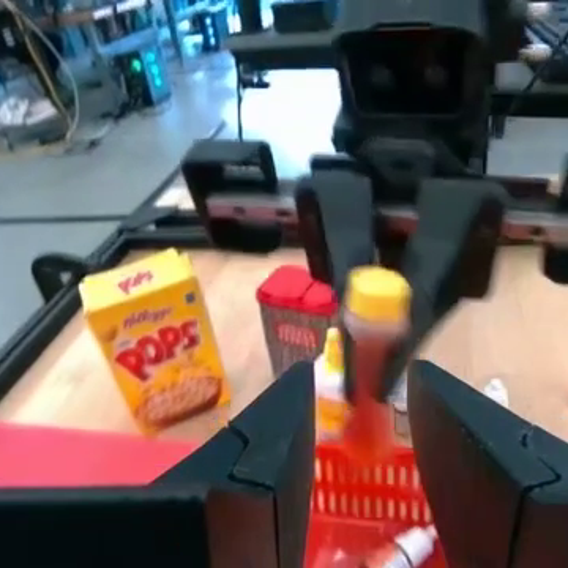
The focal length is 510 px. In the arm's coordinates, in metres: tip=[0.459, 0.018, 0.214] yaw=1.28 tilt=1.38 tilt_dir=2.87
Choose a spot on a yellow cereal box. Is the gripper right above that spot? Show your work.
Yellow cereal box: at (142, 302)
Spot straight below the gripper: below the image
Error right in the image ~ -0.127 m
Error up in the image ~ 0.188 m
Image right, in the arm's axes = (cos(yaw), sin(yaw)) = (cos(1.28), sin(1.28)) = (0.287, 0.958)
Image up, in the arm's axes = (-sin(yaw), cos(yaw)) = (-0.958, 0.287)
Move = error right * image right + error up * image up = -0.127 * (0.287, 0.958) + 0.188 * (-0.958, 0.287) = (-0.217, -0.068) m
Goal = tip + move = (0.459, 0.018) + (-0.217, -0.068) = (0.242, -0.050) m
Distance to move = sqrt((-0.217)**2 + (-0.068)**2) = 0.227 m
Lined up (within 0.02 m)? 0.227 >= 0.02, so no
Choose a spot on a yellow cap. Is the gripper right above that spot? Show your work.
Yellow cap: at (377, 297)
Spot straight below the gripper: below the image
Error right in the image ~ 0.008 m
Error up in the image ~ 0.037 m
Image right, in the arm's axes = (cos(yaw), sin(yaw)) = (cos(1.28), sin(1.28)) = (0.287, 0.958)
Image up, in the arm's axes = (-sin(yaw), cos(yaw)) = (-0.958, 0.287)
Move = error right * image right + error up * image up = 0.008 * (0.287, 0.958) + 0.037 * (-0.958, 0.287) = (-0.033, 0.018) m
Goal = tip + move = (0.459, 0.018) + (-0.033, 0.018) = (0.426, 0.036) m
Distance to move = sqrt((-0.033)**2 + 0.018**2) = 0.038 m
Lined up (within 0.02 m)? 0.038 >= 0.02, so no
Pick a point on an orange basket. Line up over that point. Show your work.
Orange basket: at (366, 502)
Spot straight below the gripper: below the image
Error right in the image ~ 0.000 m
Error up in the image ~ 0.107 m
Image right, in the arm's axes = (cos(yaw), sin(yaw)) = (cos(1.28), sin(1.28)) = (0.287, 0.958)
Image up, in the arm's axes = (-sin(yaw), cos(yaw)) = (-0.958, 0.287)
Move = error right * image right + error up * image up = 0.000 * (0.287, 0.958) + 0.107 * (-0.958, 0.287) = (-0.103, 0.031) m
Goal = tip + move = (0.459, 0.018) + (-0.103, 0.031) = (0.356, 0.049) m
Distance to move = sqrt((-0.103)**2 + 0.031**2) = 0.108 m
Lined up to begin with (within 0.02 m)? 0.108 >= 0.02, so no
